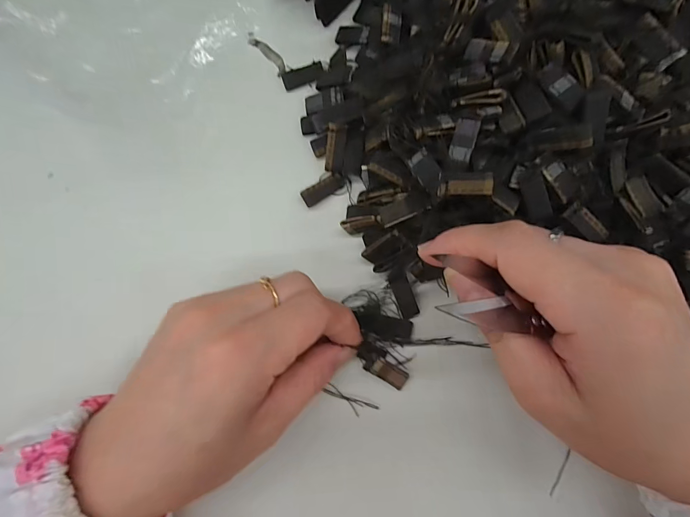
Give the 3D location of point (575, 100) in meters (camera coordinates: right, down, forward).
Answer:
(0.097, -0.066, 0.154)

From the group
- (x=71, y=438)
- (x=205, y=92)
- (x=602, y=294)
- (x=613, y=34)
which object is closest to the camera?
(x=602, y=294)

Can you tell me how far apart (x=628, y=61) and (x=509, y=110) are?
5.3cm

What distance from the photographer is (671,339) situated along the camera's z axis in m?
0.102

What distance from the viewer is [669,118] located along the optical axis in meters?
0.149

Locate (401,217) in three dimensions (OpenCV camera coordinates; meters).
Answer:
(0.026, -0.019, 0.173)

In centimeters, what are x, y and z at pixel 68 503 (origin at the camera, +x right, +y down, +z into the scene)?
(-9.1, 8.1, 12.1)

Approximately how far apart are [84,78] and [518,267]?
26.0 cm

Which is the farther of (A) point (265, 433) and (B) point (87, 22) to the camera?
(B) point (87, 22)

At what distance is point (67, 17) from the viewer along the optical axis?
0.737 feet

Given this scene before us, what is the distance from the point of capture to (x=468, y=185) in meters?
0.160

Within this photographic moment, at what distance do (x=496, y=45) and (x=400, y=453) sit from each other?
202 mm

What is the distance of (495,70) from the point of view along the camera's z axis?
0.169 metres

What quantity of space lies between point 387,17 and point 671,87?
13.0 cm

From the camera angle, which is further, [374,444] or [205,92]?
[205,92]

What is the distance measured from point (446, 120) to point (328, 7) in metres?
0.101

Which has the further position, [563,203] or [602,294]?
[563,203]

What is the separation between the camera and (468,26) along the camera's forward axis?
0.170 metres

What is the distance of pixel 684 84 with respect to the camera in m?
0.153

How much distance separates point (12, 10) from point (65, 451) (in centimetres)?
27.0

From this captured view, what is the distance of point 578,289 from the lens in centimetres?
10.8

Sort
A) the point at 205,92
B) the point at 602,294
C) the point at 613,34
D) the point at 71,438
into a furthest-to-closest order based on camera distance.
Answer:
the point at 205,92 → the point at 613,34 → the point at 71,438 → the point at 602,294

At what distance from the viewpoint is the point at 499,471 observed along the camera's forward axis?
7.02 inches
